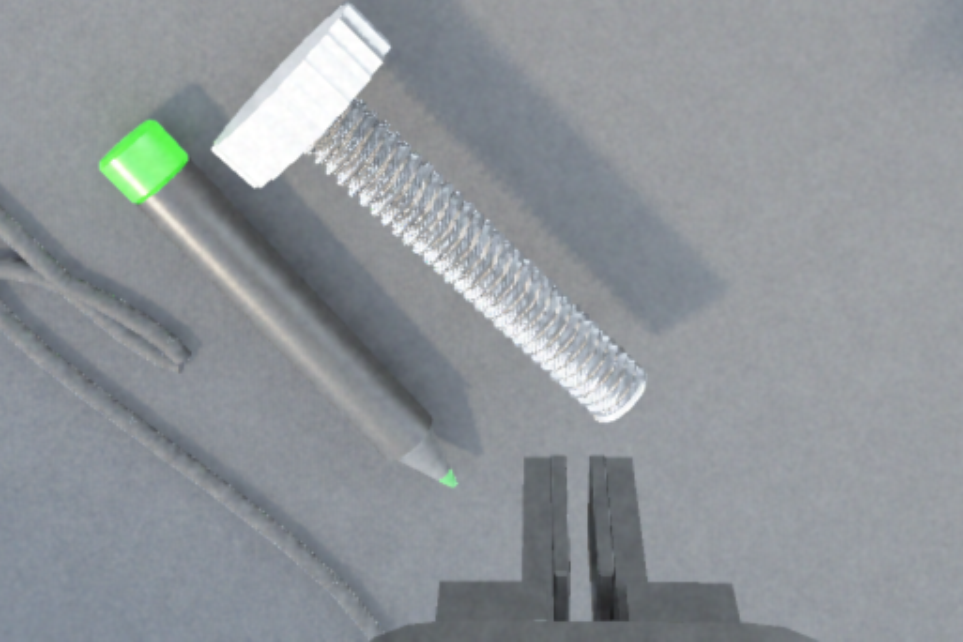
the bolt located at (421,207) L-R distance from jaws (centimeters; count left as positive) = 2.9
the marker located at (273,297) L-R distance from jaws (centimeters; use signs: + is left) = 6.4
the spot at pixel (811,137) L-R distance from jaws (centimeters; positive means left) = -5.2
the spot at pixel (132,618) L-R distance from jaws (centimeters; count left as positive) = 11.7
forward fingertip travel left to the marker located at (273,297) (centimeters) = 6.8
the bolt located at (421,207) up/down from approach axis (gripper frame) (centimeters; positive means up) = 2.5
